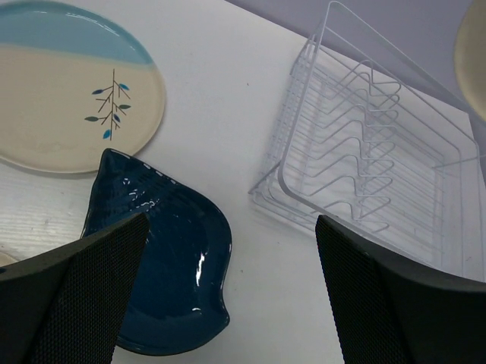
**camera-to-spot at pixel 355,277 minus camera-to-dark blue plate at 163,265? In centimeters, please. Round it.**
-20 centimetres

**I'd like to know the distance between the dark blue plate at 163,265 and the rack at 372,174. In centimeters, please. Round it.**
37 centimetres

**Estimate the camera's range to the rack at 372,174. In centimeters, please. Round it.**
50 centimetres

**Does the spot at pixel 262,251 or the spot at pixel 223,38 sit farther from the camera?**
The spot at pixel 223,38

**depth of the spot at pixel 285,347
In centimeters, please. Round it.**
35 centimetres

